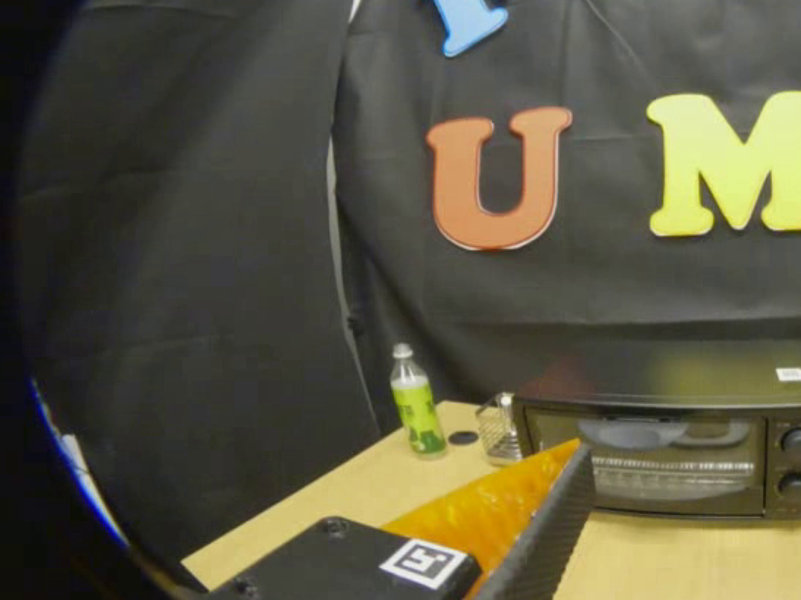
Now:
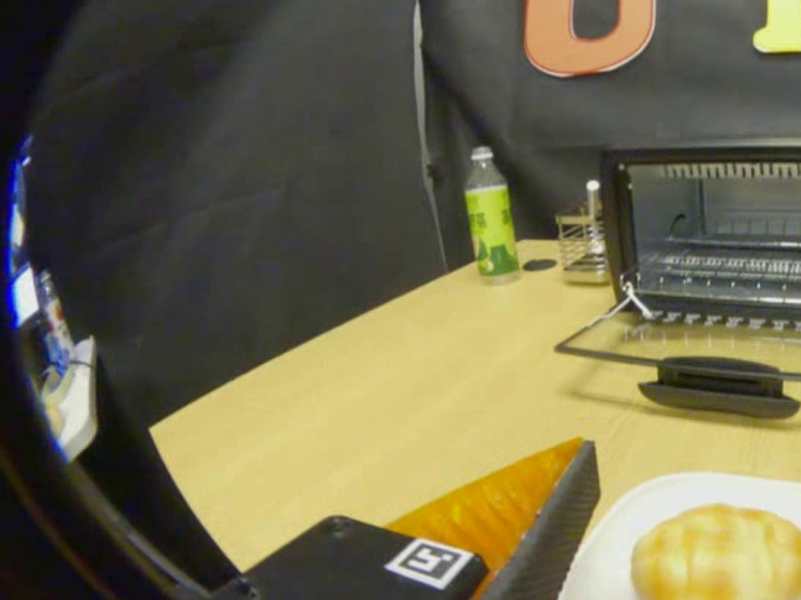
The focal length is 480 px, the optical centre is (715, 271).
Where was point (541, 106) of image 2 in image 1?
[453, 278]
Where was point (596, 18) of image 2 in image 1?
[502, 188]
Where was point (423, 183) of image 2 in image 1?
[345, 336]
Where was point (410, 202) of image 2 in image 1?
[335, 363]
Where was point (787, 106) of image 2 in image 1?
[681, 289]
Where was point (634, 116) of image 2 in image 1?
[541, 296]
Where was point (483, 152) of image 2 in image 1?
[403, 347]
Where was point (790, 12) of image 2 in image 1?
[685, 191]
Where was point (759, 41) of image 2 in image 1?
[655, 224]
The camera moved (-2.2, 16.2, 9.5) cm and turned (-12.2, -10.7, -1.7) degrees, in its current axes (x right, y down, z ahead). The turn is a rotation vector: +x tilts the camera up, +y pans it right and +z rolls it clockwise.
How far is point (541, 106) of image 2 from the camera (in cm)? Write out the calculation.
Same point in image 1: (453, 278)
Lens distortion: too large to triangulate
Estimated depth ~ 80.2 cm
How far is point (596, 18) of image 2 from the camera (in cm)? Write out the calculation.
Same point in image 1: (502, 188)
Lens distortion: too large to triangulate
Estimated depth ~ 75.4 cm
